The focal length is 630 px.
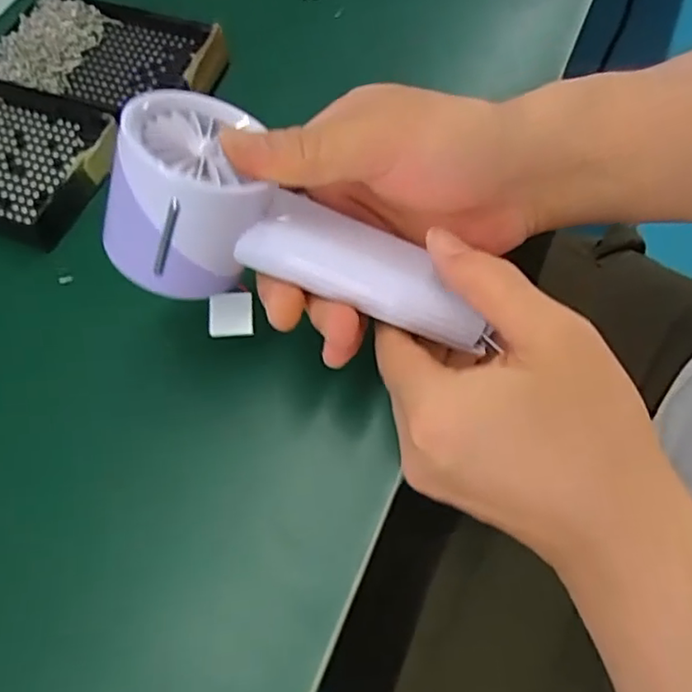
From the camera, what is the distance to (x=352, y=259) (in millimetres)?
264

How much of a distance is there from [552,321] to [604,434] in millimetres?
44

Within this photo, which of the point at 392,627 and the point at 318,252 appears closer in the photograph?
the point at 318,252

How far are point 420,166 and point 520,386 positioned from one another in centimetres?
9.3

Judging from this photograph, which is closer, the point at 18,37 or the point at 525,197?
the point at 525,197

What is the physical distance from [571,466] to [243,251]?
0.496 feet

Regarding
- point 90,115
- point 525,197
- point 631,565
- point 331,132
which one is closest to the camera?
point 631,565

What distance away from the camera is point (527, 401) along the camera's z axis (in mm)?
221

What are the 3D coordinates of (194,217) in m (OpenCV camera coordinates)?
(-0.057, -0.049, 0.234)

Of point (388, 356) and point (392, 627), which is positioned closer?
point (388, 356)

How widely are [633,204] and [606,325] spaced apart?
0.186m

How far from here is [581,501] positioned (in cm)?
22.1

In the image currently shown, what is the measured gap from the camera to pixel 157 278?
0.840ft

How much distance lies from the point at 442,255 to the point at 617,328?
277 millimetres

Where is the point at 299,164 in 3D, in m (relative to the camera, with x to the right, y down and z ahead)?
(-0.017, -0.069, 0.237)

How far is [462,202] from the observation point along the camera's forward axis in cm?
25.7

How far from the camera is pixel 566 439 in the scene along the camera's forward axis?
0.220 m

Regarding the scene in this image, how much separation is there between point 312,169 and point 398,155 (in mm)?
34

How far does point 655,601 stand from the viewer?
0.714 ft

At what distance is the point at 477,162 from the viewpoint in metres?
0.245

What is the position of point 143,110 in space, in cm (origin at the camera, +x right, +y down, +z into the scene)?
(-7.8, -9.2, 24.3)

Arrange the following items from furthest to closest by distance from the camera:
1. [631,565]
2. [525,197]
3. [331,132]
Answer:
[525,197], [331,132], [631,565]

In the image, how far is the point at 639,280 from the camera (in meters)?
0.503
